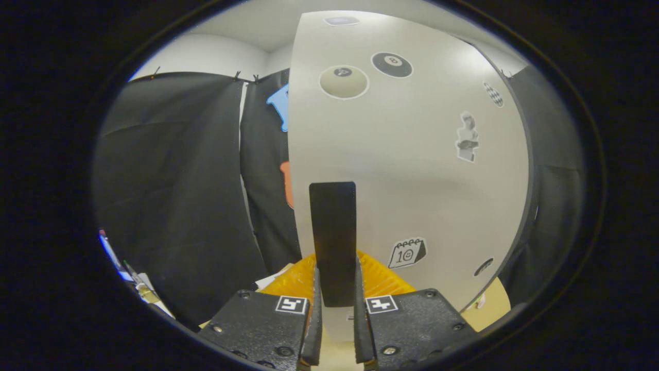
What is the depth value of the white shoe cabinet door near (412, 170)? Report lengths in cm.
Its depth is about 16.5 cm.

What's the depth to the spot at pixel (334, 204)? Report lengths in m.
Roughly 0.115 m from the viewpoint.

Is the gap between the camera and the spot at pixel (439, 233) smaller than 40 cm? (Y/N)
Y

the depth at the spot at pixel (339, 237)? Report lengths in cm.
That's 11.8 cm.

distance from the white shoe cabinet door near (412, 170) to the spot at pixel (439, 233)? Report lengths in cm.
That's roughly 10.2 cm.

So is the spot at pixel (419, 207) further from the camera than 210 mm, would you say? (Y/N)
N

